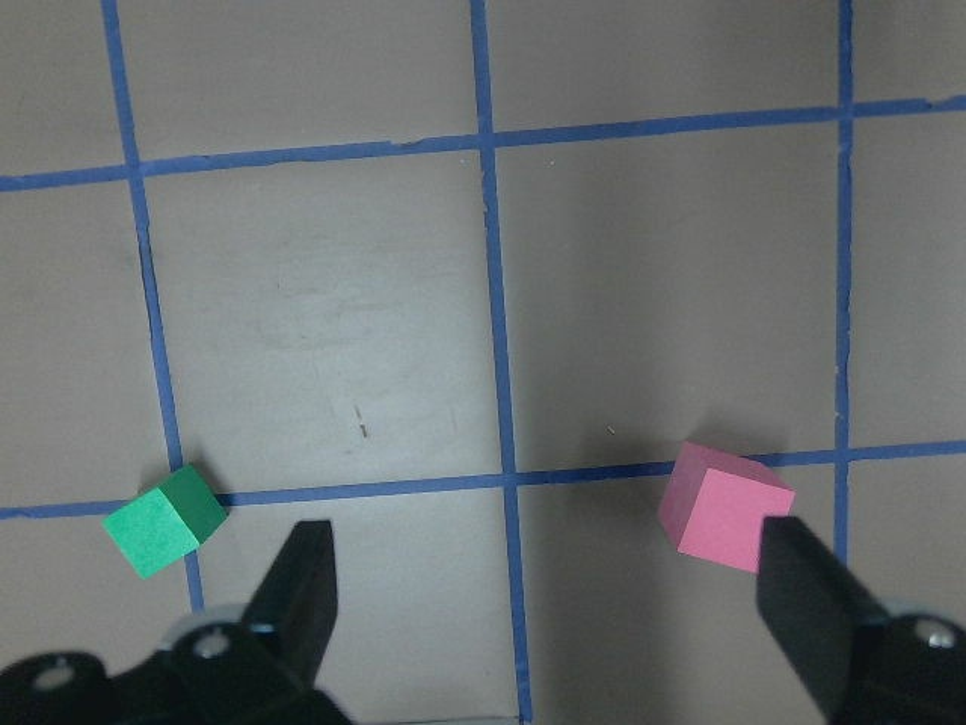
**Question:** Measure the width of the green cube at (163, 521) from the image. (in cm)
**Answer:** approx. 4.9 cm

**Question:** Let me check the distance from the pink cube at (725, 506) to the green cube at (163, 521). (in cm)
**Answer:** approx. 36.2 cm

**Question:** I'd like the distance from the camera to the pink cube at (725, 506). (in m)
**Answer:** approx. 0.446 m

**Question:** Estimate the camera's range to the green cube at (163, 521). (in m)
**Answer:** approx. 0.460 m

